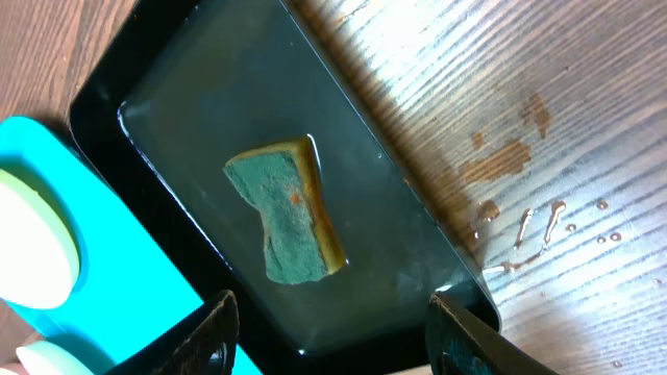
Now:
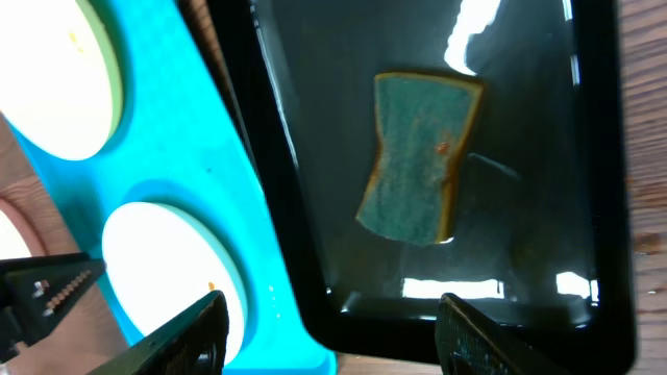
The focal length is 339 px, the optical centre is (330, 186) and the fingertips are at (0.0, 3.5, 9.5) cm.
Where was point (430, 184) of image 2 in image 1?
[302, 228]
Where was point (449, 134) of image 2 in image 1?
[293, 187]
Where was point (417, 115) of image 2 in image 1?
[261, 182]
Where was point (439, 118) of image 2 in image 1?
[277, 178]
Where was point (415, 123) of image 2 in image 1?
[261, 189]
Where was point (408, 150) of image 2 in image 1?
[268, 211]
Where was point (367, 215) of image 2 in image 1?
[270, 271]
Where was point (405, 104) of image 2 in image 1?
[251, 177]
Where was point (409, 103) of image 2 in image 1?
[252, 176]
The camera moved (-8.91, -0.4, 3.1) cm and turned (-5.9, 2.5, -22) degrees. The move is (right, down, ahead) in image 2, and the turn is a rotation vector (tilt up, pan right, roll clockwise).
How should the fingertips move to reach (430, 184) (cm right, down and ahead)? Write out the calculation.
Same point in image 1: (302, 228)
Lens distortion: small
With the camera's turn undone = (302, 228) rotated by (5.9, -2.5, 22) degrees = (280, 178)
Disparity in x = 280 − 430 = -150 px
Pixels from centre = 280 − 330 = -50 px
Depth = (focal length × move right − pixels from centre × move ahead) ÷ disparity = (339 × (-8.91) − (-50) × 3.1) ÷ (-150) = (-3020.49 − (-155)) ÷ (-150) = -2865.49 ÷ (-150) = 19.1 cm
Right of the camera = (x − centre x) × depth ÷ focal length = (430 − 330) × 19.1 ÷ 339 = 5.6 cm
Down from the camera = (y − centre y) × depth ÷ focal length = (184 − 186) × 19.1 ÷ 339 = -0.1 cm
From the fingertips = (right, down, depth) − fingertips = (5.6, -0.1, 19.1) − (0.0, 3.5, 9.5) = (5.6, -3.6, 9.6) cm
Between the fingers? no
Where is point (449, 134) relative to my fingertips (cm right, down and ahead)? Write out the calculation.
Same point in image 1: (293, 187)
Lens distortion: small
With the camera's turn undone = (293, 187) rotated by (5.9, -2.5, 22) degrees = (287, 136)
Disparity in x = 287 − 449 = -162 px
Pixels from centre = 287 − 330 = -43 px
Depth = (focal length × move right − pixels from centre × move ahead) ÷ disparity = (339 × (-8.91) − (-43) × 3.1) ÷ (-162) = (-3020.49 − (-133.3)) ÷ (-162) = -2887.19 ÷ (-162) = 17.8 cm
Right of the camera = (x − centre x) × depth ÷ focal length = (449 − 330) × 17.8 ÷ 339 = 6.2 cm
Down from the camera = (y − centre y) × depth ÷ focal length = (134 − 186) × 17.8 ÷ 339 = -2.7 cm
From the fingertips = (right, down, depth) − fingertips = (6.2, -2.7, 17.8) − (0.0, 3.5, 9.5) = (6.2, -6.2, 8.3) cm
Between the fingers? no
